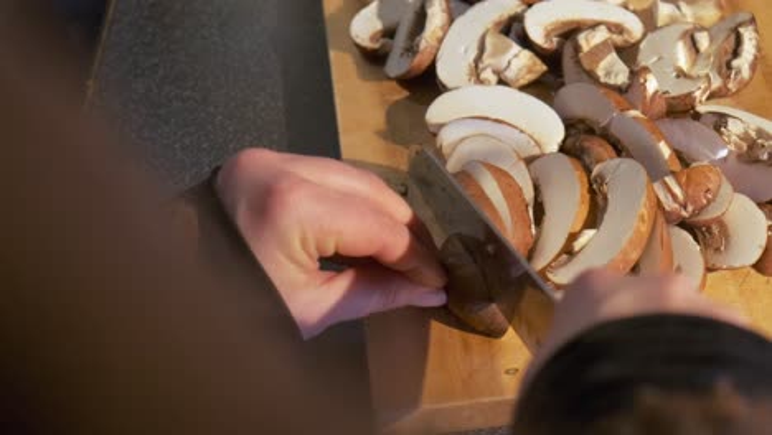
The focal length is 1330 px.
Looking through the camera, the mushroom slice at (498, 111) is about 0.617 meters away.
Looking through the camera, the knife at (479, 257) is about 0.529 meters away.
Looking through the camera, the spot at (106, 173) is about 0.451 meters away.
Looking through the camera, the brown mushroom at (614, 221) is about 0.552 meters away.
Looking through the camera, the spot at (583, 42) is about 0.637 meters away.
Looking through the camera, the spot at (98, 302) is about 0.432 meters away.
